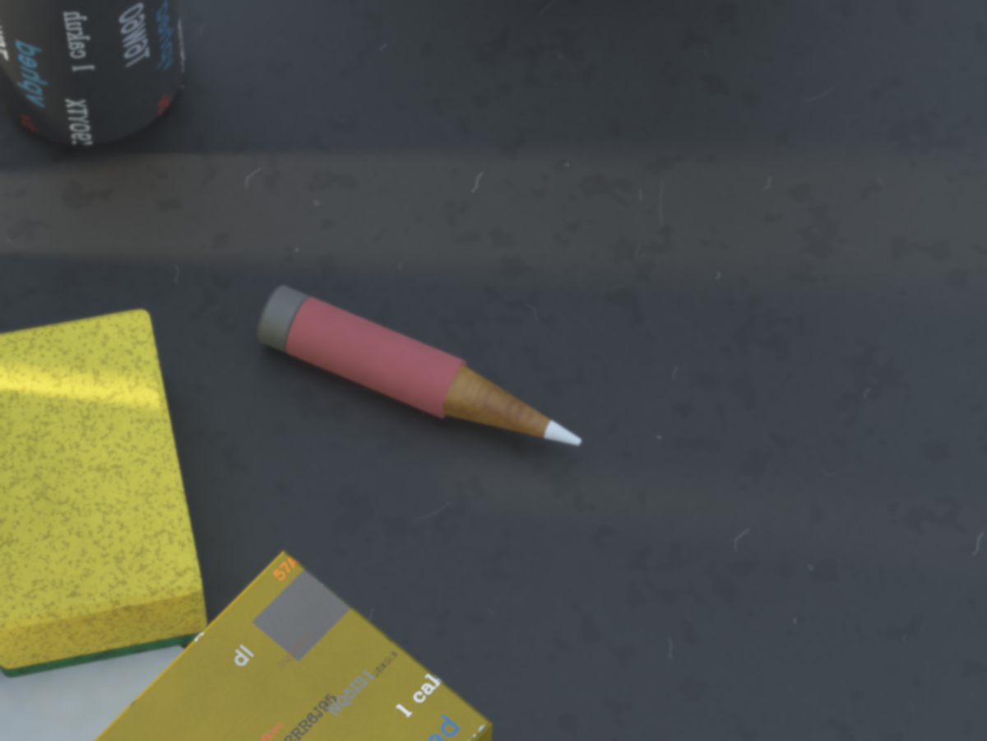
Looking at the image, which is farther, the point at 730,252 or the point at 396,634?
the point at 730,252

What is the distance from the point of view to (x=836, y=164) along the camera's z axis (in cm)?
98.6

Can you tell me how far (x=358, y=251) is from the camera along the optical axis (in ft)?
3.17

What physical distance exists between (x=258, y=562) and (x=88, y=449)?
0.06m

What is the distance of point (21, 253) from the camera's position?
962 mm

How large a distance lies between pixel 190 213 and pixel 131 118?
3.5cm

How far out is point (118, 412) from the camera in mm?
895

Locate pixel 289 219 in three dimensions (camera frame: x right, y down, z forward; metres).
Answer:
(-0.063, -0.047, 0.970)

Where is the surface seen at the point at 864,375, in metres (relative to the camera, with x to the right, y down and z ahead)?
(0.113, 0.002, 0.951)

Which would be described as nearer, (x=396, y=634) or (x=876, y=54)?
(x=396, y=634)

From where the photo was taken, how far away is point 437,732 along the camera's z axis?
71.6cm

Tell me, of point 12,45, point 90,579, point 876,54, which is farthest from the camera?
point 876,54

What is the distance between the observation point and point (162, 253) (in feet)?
3.16

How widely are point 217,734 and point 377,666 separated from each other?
40 mm

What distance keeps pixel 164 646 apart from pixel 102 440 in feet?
0.21

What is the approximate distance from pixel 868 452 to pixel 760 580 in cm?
5.5

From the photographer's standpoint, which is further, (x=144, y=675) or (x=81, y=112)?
(x=81, y=112)

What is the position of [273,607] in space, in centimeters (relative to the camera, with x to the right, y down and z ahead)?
(-5.2, 5.5, 72.9)

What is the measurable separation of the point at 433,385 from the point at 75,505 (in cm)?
11.5

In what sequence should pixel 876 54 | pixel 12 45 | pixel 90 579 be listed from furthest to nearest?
pixel 876 54 → pixel 12 45 → pixel 90 579

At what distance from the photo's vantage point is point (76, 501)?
2.891 ft

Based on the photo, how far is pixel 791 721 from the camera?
2.944ft

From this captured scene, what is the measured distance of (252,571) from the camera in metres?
0.91
